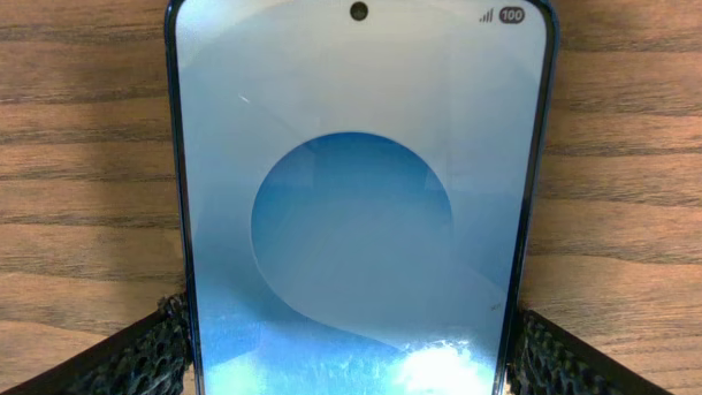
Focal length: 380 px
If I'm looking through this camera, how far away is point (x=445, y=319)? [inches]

The depth is 3.4 inches.

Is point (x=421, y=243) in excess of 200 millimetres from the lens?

no

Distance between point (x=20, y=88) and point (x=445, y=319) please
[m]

Straight line: 0.112 metres.

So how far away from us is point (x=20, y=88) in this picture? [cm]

Looks like 8.5 centimetres.

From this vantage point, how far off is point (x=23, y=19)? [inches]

The camera is 3.2 inches from point (x=23, y=19).

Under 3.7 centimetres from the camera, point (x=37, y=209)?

no

